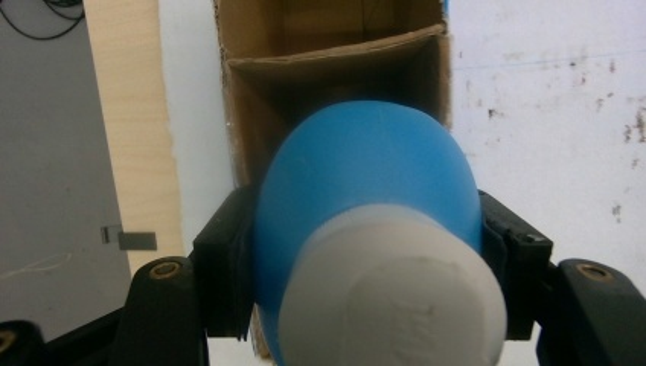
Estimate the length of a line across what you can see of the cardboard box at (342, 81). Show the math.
True size ≈ 9.7 cm
Edges: (225, 92), (446, 72)
Size in the image = √((446 - 225)² + (92 - 72)²) = 222 px
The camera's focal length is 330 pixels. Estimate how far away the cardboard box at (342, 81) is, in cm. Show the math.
Depth = focal length · true size / size in the image = 330 · 9.7 / 222 = 14.4 cm
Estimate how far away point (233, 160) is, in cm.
15.6
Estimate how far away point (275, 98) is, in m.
0.23
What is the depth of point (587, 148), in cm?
29.2
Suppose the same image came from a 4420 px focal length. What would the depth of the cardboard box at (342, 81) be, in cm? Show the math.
Depth = focal length · true size / size in the image = 4420 · 9.7 / 222 = 193.1 cm
